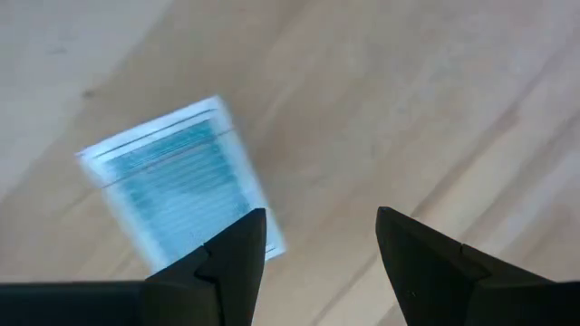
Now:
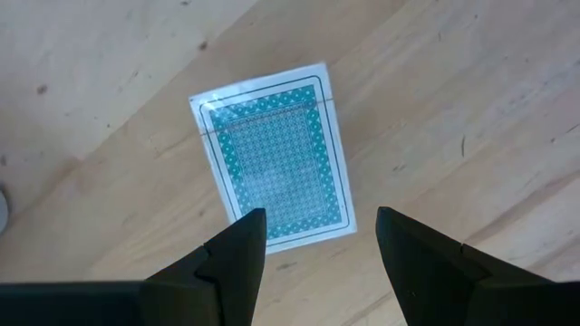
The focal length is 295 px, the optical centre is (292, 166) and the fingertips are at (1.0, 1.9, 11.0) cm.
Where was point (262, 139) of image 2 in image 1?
[168, 180]
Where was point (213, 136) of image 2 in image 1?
[114, 187]
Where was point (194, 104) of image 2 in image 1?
[86, 159]
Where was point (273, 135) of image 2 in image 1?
[179, 175]
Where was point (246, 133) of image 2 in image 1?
[149, 178]
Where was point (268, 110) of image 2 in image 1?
[167, 151]
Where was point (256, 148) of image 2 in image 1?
[163, 190]
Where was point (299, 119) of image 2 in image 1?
[202, 154]
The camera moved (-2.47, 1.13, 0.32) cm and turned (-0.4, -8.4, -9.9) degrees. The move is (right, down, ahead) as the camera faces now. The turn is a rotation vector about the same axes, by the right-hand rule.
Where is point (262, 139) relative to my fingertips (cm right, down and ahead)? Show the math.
Same point in image 1: (168, 180)
Lens distortion: small
Corrected for the turn = (168, 180) rotated by (0.4, 8.4, 9.9) degrees = (216, 160)
Disparity in x = 216 − 262 = -46 px
Pixels from centre = 216 − 292 = -76 px
Depth = (focal length × move right − pixels from centre × move ahead) ÷ disparity = (295 × (-2.47) − (-76) × 0.32) ÷ (-46) = (-728.65 − (-24.32)) ÷ (-46) = -704.33 ÷ (-46) = 15.3 cm
Right of the camera = (x − centre x) × depth ÷ focal length = (262 − 292) × 15.3 ÷ 295 = -1.6 cm
Down from the camera = (y − centre y) × depth ÷ focal length = (139 − 166) × 15.3 ÷ 295 = -1.4 cm
From the fingertips = (right, down, depth) − fingertips = (-1.6, -1.4, 15.3) − (1.0, 1.9, 11.0) = (-2.6, -3.3, 4.3) cm
Is that point where the fingertips would close? no
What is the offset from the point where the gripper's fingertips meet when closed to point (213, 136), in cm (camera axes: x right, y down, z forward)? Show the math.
Same point in image 1: (114, 187)
Lens distortion: small
Corrected for the turn = (114, 187) rotated by (0.4, 8.4, 9.9) degrees = (168, 158)
Disparity in x = 168 − 213 = -45 px
Pixels from centre = 168 − 292 = -124 px
Depth = (focal length × move right − pixels from centre × move ahead) ÷ disparity = (295 × (-2.47) − (-124) × 0.32) ÷ (-45) = (-728.65 − (-39.68)) ÷ (-45) = -688.97 ÷ (-45) = 15.3 cm
Right of the camera = (x − centre x) × depth ÷ focal length = (213 − 292) × 15.3 ÷ 295 = -4.1 cm
Down from the camera = (y − centre y) × depth ÷ focal length = (136 − 166) × 15.3 ÷ 295 = -1.6 cm
From the fingertips = (right, down, depth) − fingertips = (-4.1, -1.6, 15.3) − (1.0, 1.9, 11.0) = (-5.1, -3.5, 4.3) cm
Is that point where the fingertips would close? no
